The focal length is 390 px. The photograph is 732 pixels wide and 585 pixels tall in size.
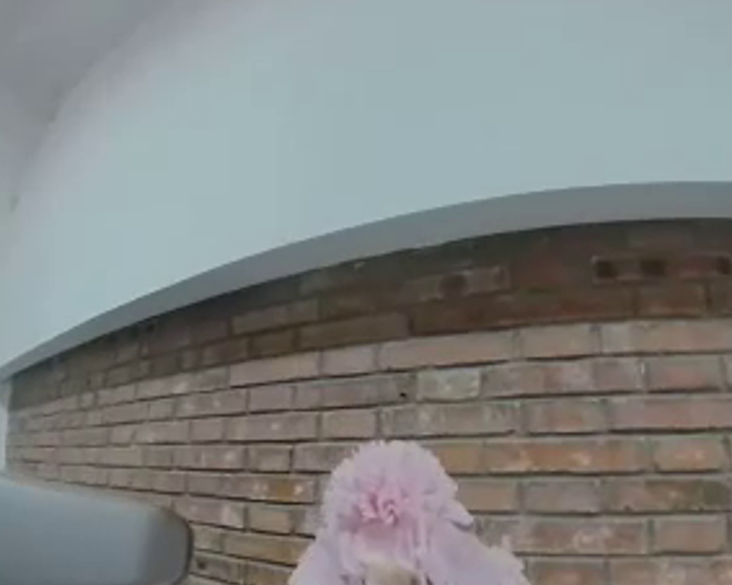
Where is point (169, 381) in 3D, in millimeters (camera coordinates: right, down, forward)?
(-484, 192, 913)

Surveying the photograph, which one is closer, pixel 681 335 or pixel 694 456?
pixel 694 456

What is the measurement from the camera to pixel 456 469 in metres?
0.535

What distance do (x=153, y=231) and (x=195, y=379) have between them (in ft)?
1.161

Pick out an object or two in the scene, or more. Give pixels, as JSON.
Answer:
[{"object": "flowers", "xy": [402, 537]}]

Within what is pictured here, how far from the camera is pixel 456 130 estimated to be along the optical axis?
2.029 feet

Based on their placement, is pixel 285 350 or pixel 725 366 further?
pixel 285 350

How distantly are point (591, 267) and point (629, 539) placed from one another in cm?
41.7

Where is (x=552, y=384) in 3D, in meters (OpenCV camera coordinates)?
(0.274, 0.123, 0.527)

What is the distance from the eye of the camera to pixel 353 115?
0.737m

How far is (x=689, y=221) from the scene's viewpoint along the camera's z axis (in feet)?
1.757

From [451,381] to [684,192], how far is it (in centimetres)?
43.8

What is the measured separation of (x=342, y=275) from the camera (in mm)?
779

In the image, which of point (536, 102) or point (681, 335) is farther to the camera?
point (536, 102)

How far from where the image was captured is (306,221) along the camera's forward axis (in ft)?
2.219

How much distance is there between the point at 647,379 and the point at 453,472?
325mm

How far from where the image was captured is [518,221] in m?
0.582

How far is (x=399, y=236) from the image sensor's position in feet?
2.115
